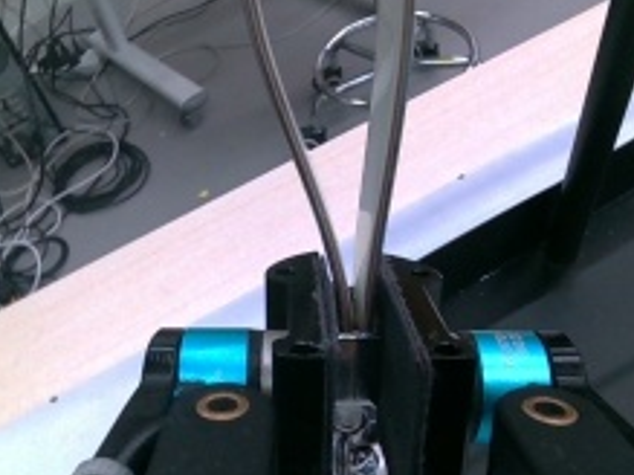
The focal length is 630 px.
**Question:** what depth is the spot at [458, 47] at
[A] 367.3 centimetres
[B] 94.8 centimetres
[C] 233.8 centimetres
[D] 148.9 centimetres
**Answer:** D

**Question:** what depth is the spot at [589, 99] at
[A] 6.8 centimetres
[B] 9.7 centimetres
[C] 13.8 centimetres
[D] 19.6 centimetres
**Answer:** D

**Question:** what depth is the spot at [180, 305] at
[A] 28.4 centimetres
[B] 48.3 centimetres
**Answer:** A

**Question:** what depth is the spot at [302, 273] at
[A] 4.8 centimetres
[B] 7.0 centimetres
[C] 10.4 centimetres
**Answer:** C

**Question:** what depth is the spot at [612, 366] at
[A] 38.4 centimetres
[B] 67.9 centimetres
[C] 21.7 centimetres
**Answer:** C

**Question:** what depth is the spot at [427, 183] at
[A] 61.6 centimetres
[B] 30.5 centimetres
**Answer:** B

